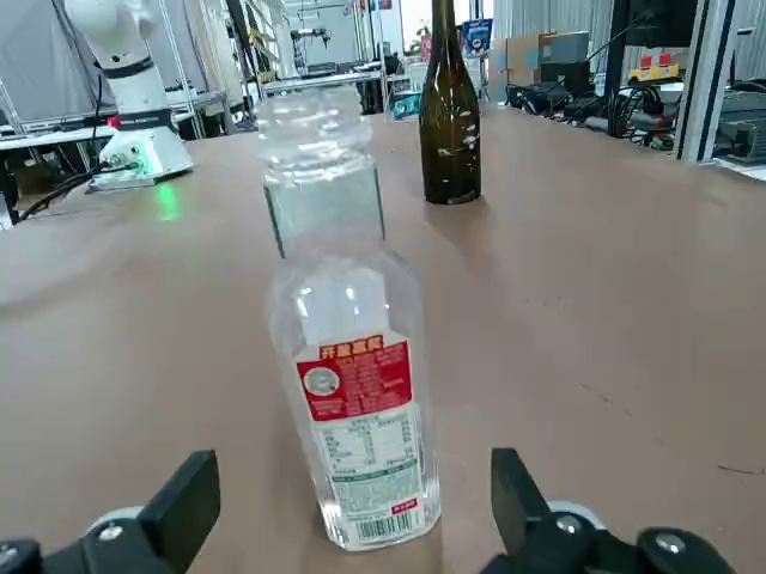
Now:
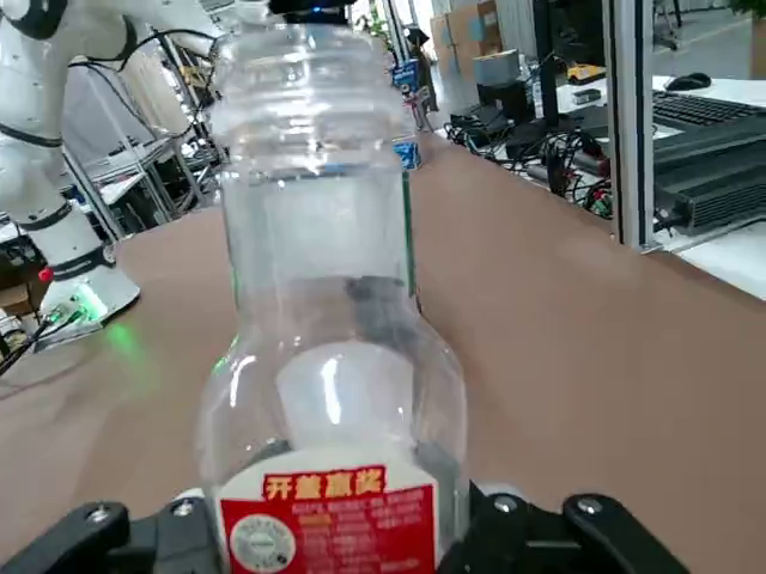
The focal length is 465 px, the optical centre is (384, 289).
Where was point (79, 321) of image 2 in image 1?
[135, 172]
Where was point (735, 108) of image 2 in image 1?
out of view
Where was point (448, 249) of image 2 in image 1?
[504, 159]
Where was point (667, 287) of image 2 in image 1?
[722, 186]
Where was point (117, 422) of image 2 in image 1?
[170, 231]
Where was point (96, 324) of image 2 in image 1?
[149, 180]
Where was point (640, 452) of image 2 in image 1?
[693, 264]
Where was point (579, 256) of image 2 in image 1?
[635, 167]
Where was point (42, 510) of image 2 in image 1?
[97, 269]
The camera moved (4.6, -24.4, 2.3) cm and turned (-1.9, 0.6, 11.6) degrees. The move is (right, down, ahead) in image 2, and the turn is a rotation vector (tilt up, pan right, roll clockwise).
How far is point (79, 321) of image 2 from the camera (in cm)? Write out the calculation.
Match in image 1: (135, 172)
Lens distortion: small
Corrected for the turn = (135, 172) rotated by (1.9, -0.6, -11.6) degrees = (107, 209)
Disparity in y = 209 - 321 = -112 px
Pixels from centre = 209 - 289 = -80 px
Depth = (focal length × move down - pixels from centre × move ahead) / disparity = (465 × (-24.4) - (-80) × 2.3) / (-112) = (-11346 - (-184)) / (-112) = -11162 / (-112) = 99.7 cm
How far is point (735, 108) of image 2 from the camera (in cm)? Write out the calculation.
Match in image 1: out of view, so can't triangulate
Estimated depth ≈ 103.9 cm
